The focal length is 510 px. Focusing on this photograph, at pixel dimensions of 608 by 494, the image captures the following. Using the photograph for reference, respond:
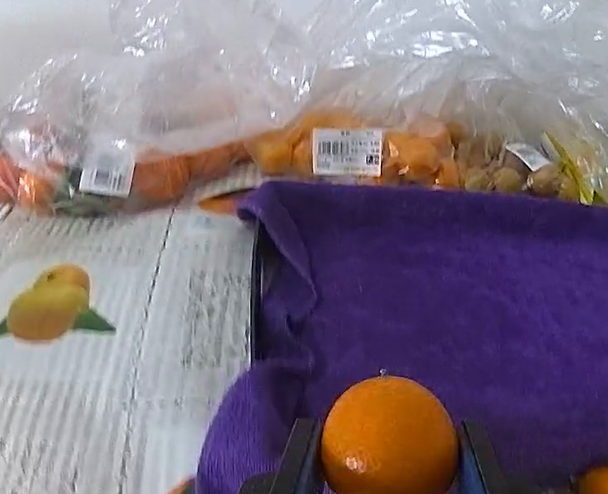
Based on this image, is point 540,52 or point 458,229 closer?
point 540,52

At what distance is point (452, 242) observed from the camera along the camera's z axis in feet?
1.133

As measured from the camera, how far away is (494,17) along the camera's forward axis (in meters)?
0.218

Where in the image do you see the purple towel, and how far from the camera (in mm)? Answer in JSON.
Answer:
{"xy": [504, 309], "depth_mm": 293}

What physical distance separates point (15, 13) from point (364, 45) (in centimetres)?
38.5

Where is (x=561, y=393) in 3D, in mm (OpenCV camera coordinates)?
(139, 79, 240)

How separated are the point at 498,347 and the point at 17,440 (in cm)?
26.4

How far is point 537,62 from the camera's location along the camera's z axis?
216 millimetres

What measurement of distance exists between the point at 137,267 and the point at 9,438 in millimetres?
137

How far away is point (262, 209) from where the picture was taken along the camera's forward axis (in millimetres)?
304

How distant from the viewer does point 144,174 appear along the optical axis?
0.344m

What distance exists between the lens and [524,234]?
0.352 m

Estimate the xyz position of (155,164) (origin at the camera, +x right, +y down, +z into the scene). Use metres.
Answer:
(-0.107, -0.060, 0.351)

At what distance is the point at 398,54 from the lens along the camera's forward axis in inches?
9.79

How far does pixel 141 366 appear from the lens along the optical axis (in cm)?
25.0

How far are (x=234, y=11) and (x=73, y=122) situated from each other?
0.415 ft

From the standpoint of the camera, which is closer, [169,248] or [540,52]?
[540,52]

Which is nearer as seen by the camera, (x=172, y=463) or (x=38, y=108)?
(x=172, y=463)
